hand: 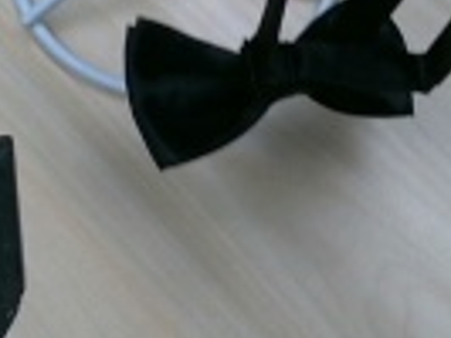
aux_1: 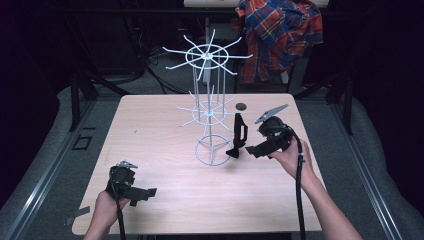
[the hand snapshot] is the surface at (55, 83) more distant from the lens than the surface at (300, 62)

yes

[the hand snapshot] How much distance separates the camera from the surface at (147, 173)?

0.275 m

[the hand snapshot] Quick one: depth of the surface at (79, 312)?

0.261 m

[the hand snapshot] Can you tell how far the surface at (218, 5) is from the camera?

0.295 m

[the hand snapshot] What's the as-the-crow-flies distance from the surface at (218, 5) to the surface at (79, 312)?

0.131 m

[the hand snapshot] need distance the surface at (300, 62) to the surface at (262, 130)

0.071 m

